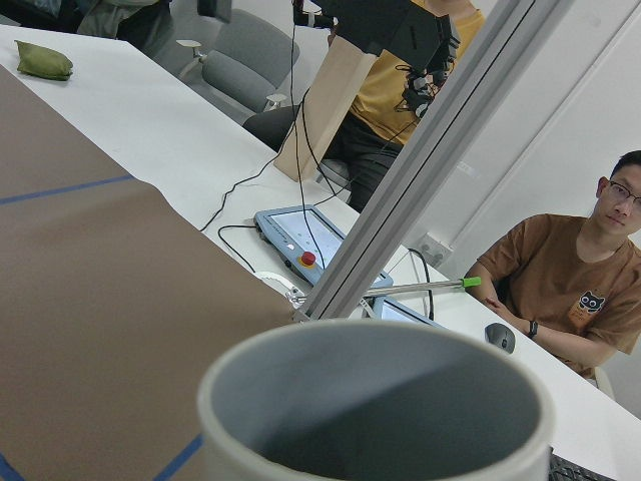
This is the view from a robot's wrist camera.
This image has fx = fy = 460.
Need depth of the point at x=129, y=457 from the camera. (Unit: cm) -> 42.2 cm, roughly.
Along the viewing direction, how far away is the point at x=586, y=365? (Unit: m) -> Close to 1.421 m.
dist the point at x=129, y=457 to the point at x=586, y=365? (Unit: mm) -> It comes to 1421 mm.
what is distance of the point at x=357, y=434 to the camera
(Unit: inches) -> The depth is 6.0 in.
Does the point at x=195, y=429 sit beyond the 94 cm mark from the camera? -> Nope
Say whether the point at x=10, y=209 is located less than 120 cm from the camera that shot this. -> Yep
